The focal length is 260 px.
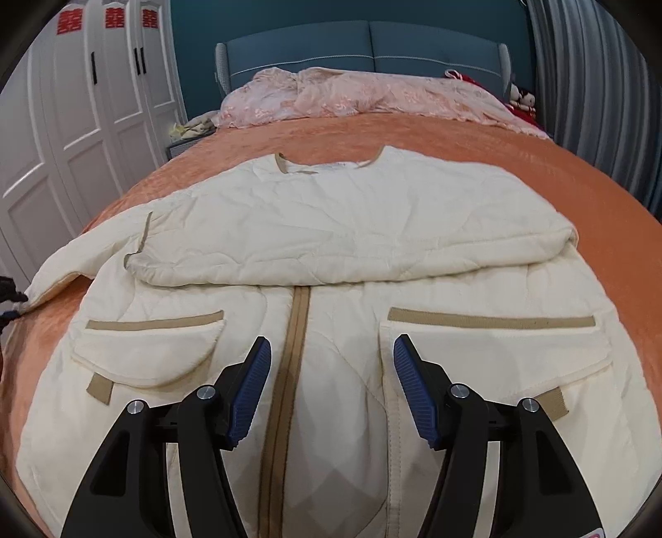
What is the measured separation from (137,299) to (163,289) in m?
0.029

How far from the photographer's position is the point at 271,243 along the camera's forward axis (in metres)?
0.207

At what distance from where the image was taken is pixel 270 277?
7.07 inches

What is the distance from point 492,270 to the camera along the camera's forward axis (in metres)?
0.159

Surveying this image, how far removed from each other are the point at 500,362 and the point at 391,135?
24.42 inches

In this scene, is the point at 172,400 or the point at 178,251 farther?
the point at 178,251

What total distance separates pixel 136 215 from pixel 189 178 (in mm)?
232

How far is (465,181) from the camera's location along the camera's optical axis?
9.54 inches

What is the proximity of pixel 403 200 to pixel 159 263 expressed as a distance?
244 millimetres

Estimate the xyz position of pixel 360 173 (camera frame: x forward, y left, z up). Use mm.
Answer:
(307, -36, 133)

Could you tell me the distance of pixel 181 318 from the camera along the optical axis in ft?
0.517

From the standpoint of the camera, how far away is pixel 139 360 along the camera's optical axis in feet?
0.412

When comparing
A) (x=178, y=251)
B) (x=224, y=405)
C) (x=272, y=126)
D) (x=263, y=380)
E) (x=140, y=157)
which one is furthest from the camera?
(x=140, y=157)

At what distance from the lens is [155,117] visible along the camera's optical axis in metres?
1.154

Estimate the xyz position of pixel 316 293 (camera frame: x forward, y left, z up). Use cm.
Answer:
(17.0, 1.0, -1.0)

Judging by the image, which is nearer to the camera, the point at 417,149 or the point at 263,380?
the point at 263,380

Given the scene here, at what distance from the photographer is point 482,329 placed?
0.126m

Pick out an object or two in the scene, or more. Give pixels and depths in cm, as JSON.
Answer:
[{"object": "cream jacket", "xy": [331, 232], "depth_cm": 21.2}, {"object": "orange bedspread", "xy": [497, 141], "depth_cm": 61.2}]
